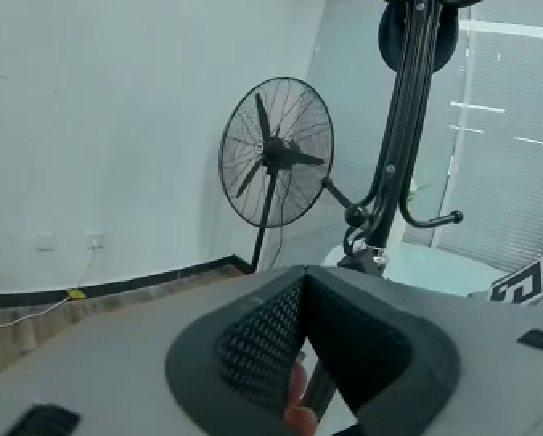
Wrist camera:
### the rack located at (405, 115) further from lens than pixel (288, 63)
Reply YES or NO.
NO

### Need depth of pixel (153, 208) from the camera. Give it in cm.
Approximately 146.7 centimeters

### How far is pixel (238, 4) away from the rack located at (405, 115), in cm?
Approximately 165.1 centimeters

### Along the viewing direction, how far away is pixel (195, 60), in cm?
Approximately 123.5 centimeters

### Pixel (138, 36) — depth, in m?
Approximately 0.950 meters

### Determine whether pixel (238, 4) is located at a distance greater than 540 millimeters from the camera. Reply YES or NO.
YES

